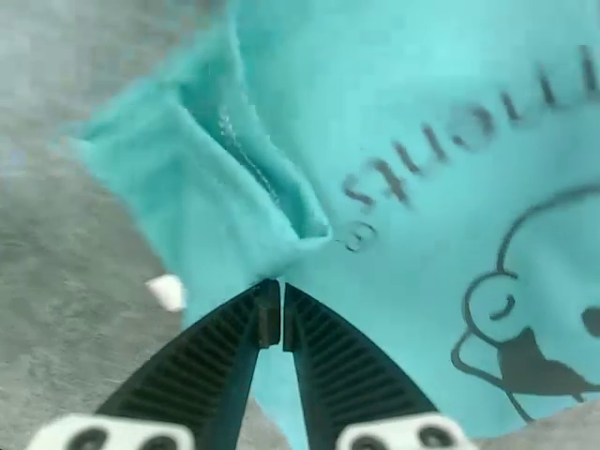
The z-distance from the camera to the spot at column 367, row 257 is 0.149 m.
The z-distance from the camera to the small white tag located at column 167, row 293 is 0.185 m.
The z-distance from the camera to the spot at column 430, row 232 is 0.145 m.
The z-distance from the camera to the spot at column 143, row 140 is 0.137 m.
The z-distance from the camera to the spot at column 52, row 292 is 0.183 m.
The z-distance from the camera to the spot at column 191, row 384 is 0.089 m.
